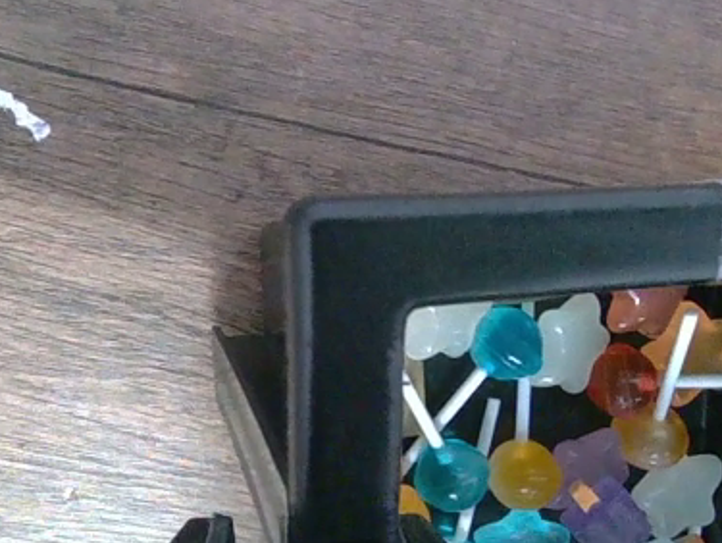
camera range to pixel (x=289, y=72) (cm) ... 13.9
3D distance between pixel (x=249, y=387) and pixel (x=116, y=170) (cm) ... 5.2
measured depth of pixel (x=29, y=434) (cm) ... 13.5
